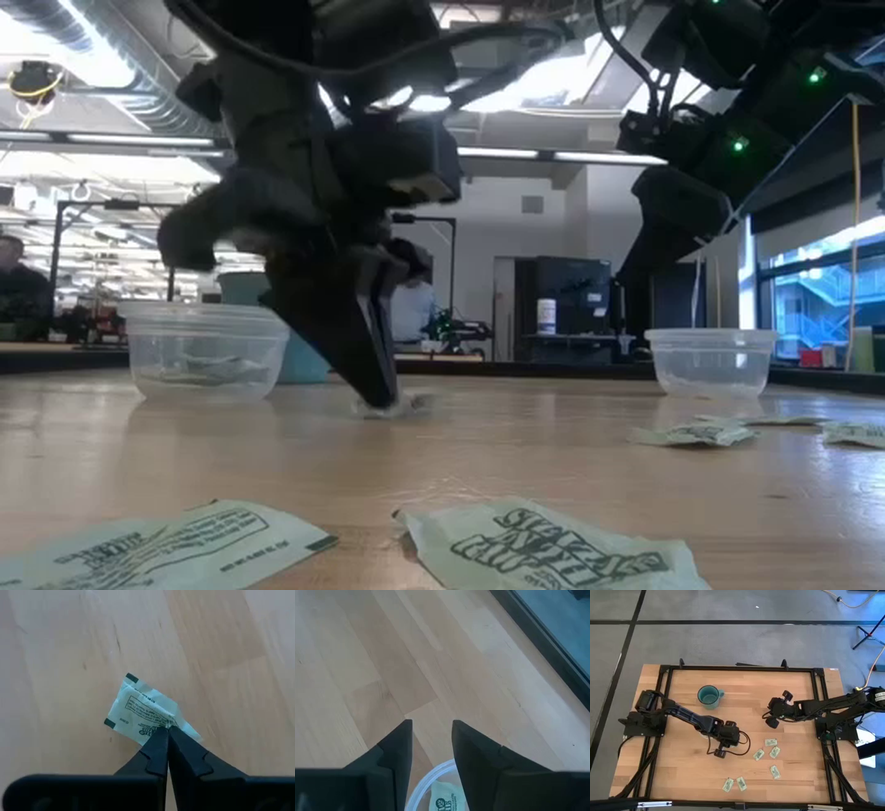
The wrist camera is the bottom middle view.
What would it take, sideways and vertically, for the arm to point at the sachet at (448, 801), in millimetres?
22 to the right, then 96 down
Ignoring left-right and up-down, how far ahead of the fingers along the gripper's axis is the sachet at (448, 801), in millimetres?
43
